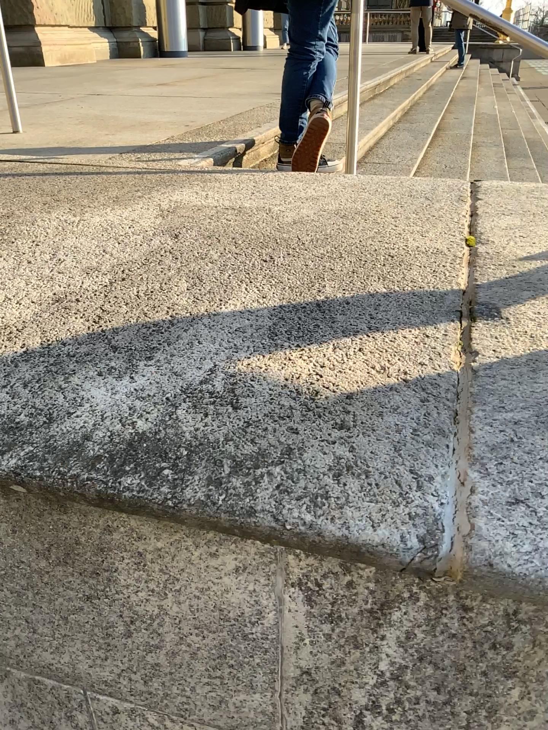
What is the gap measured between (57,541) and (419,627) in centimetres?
48

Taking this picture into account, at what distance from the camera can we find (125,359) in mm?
758

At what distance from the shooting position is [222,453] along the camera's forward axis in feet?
1.98

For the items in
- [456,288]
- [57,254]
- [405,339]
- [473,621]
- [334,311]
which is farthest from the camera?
[57,254]

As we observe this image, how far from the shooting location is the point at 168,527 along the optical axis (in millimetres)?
735

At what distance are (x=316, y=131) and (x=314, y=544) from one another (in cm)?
218

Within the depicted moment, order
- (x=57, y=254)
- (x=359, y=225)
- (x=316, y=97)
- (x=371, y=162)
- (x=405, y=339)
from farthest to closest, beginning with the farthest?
(x=371, y=162) → (x=316, y=97) → (x=359, y=225) → (x=57, y=254) → (x=405, y=339)

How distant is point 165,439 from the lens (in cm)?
62

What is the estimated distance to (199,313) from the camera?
2.86 feet

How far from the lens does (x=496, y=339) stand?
2.59ft

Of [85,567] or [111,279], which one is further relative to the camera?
[111,279]

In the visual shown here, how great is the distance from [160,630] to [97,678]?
21 centimetres

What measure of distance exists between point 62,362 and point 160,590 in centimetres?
33

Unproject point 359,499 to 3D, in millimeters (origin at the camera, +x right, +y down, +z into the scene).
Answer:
(78, 127, 542)

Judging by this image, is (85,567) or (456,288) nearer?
(85,567)

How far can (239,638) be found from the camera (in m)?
0.81

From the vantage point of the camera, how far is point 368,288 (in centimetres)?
94

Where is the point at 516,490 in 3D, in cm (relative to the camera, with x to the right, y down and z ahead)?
(22, 12, 54)

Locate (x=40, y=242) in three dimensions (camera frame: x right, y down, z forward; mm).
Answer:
(-449, -221, 1170)

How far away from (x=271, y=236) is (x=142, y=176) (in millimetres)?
702

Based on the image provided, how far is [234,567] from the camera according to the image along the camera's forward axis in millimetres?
739

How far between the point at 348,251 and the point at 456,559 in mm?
686

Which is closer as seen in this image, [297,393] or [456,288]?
[297,393]
